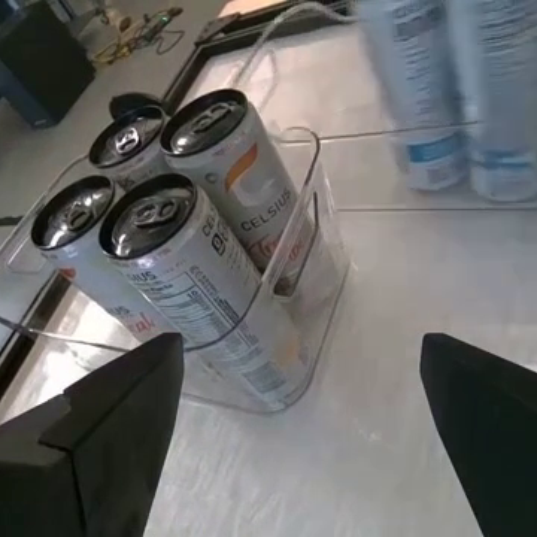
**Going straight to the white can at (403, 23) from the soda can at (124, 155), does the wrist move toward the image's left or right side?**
right

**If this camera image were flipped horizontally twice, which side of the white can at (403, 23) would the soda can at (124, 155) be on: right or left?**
left

